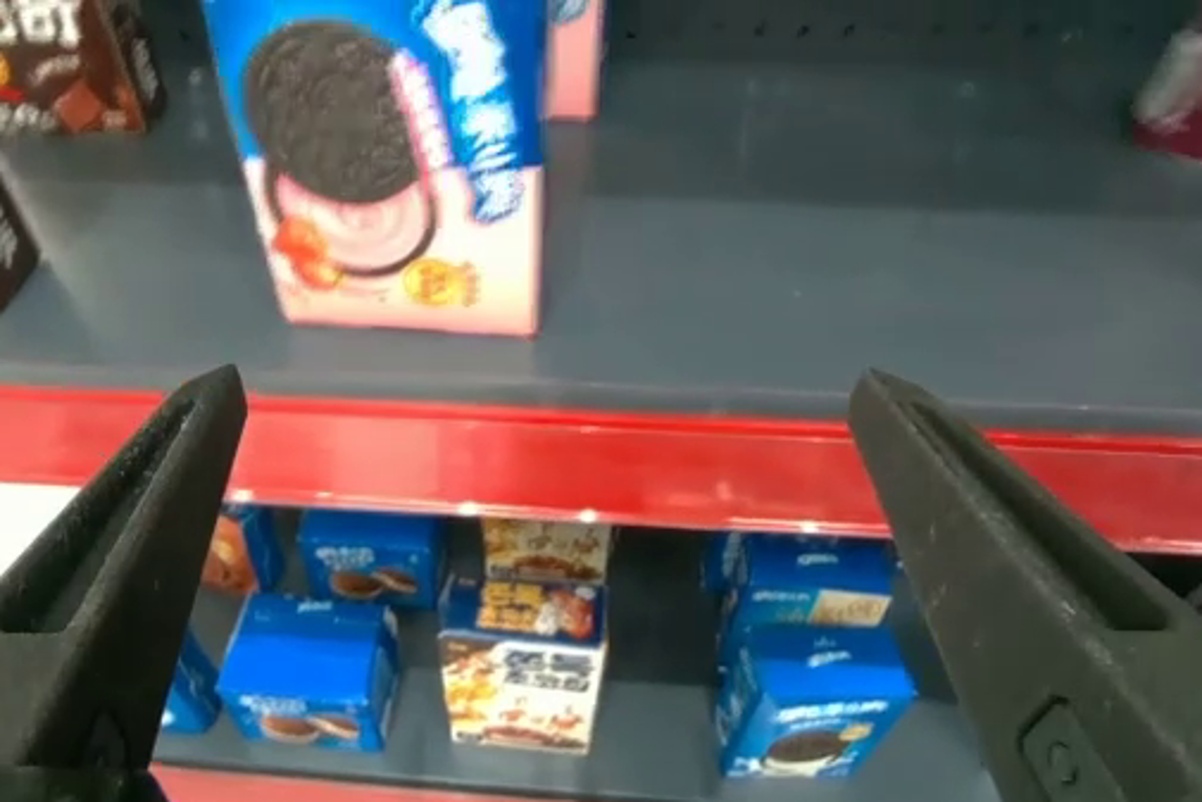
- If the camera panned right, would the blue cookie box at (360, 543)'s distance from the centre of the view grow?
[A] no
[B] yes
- B
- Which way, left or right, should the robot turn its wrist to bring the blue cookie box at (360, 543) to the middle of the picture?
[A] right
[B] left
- B
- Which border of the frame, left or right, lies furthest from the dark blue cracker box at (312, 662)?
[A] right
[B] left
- A
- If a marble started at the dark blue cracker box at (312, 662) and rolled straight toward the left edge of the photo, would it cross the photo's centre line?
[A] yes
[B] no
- B
